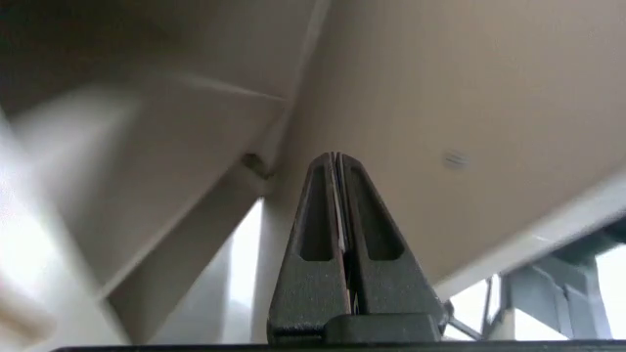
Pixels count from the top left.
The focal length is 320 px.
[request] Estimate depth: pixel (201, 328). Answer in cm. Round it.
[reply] 65 cm
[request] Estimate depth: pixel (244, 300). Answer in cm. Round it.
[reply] 70 cm
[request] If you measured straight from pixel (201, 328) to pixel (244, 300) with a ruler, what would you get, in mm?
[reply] 98 mm
